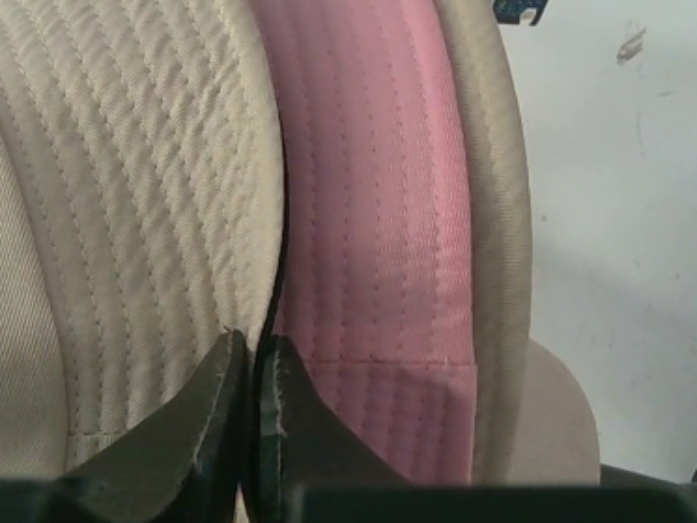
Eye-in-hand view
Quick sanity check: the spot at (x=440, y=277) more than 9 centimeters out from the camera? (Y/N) Y
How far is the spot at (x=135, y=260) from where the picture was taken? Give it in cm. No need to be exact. 16
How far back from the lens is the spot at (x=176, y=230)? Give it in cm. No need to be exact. 16
